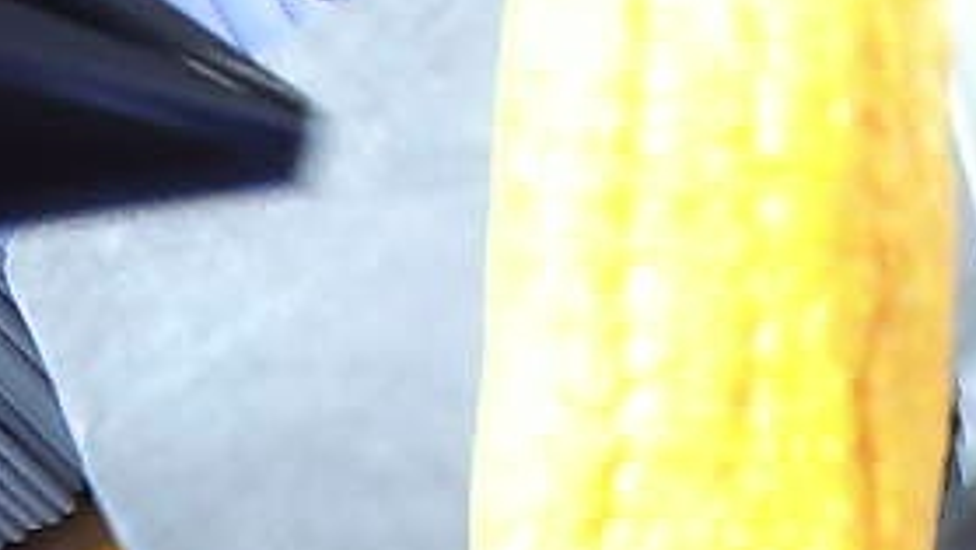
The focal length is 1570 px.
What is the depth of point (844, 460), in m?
0.10
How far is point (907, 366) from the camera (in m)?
0.10
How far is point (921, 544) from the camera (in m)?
0.11
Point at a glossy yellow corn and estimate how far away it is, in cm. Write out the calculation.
Position in the image: (711, 474)
Edge pixels: (473, 458), (944, 493)
Span in the image = √((944 − 473)² + (493 − 458)²) = 472 px
True span ≈ 3.2 cm
Depth = focal length × true span / span in the image = 1570 × 3.2 / 472 = 10.6 cm
